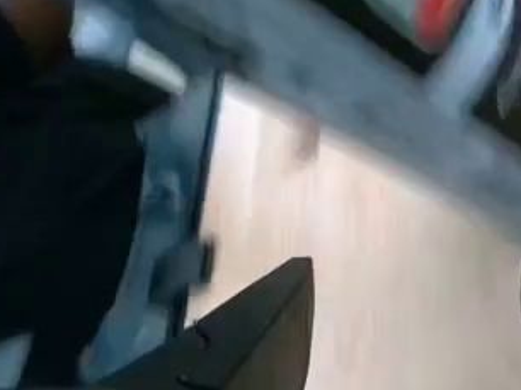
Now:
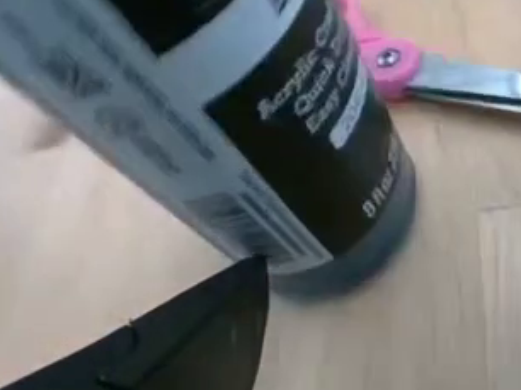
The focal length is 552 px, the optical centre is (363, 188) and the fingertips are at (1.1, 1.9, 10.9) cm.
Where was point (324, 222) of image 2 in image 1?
out of view
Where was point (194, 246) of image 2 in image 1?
[445, 218]
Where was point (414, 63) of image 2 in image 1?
out of view
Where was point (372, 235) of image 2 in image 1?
out of view
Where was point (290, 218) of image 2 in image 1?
out of view
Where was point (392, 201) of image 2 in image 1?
out of view
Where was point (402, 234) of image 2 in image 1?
out of view
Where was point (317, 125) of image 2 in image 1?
out of view
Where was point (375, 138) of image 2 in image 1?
out of view
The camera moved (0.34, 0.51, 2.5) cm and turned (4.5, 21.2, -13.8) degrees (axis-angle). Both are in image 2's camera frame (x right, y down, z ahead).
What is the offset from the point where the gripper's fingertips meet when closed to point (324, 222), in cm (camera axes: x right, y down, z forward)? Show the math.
Same point in image 1: out of view, so can't triangulate
Depth by eye ≈ 11.1 cm
Right of the camera = (x − centre x) × depth / focal length = (324 − 363) × 11.1 / 552 = -0.8 cm
Down from the camera = (y − centre y) × depth / focal length = (222 − 188) × 11.1 / 552 = 0.7 cm
From the fingertips = (right, down, depth) − fingertips = (-0.8, 0.7, 11.1) − (1.1, 1.9, 10.9) = (-1.9, -1.2, 0.2) cm
Between the fingers? maybe
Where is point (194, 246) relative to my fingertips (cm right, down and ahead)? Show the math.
Same point in image 1: (445, 218)
Lens distortion: small
Corrected for the turn = (445, 218) rotated by (-4.5, -21.2, 13.8) degrees = (225, 257)
Disparity in x = 225 − 194 = 31 px
Pixels from centre = 225 − 363 = -138 px
Depth = (focal length × move right − pixels from centre × move ahead) / disparity = (552 × 0.34 − (-138) × 2.5) / 31 = (187.68 − (-345)) / 31 = 532.68 / 31 = 17.2 cm
Right of the camera = (x − centre x) × depth / focal length = (194 − 363) × 17.2 / 552 = -5.3 cm
Down from the camera = (y − centre y) × depth / focal length = (246 − 188) × 17.2 / 552 = 1.8 cm
From the fingertips = (right, down, depth) − fingertips = (-5.3, 1.8, 17.2) − (1.1, 1.9, 10.9) = (-6.4, -0.1, 6.3) cm
Between the fingers? no
